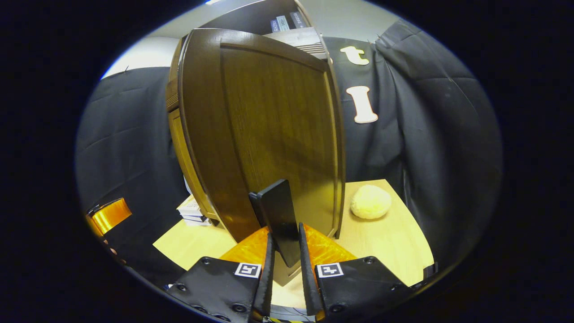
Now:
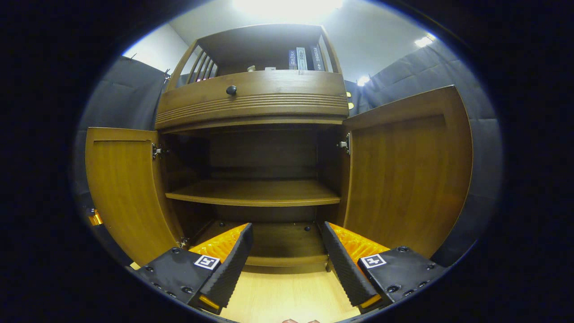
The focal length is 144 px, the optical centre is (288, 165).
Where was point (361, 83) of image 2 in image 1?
[372, 41]
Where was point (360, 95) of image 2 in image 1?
[374, 52]
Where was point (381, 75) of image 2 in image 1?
[387, 34]
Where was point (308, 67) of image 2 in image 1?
[292, 29]
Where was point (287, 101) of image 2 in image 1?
hidden
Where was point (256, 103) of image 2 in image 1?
hidden
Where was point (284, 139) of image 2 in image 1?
hidden
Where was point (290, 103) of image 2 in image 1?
hidden
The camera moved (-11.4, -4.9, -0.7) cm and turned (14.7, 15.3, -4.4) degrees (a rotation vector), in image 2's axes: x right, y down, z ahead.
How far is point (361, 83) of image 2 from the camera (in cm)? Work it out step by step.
Match in image 1: (372, 41)
Lens distortion: too large to triangulate
Depth ≈ 107.1 cm
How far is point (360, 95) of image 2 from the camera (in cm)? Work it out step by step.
Match in image 1: (374, 52)
Lens distortion: too large to triangulate
Depth ≈ 106.2 cm
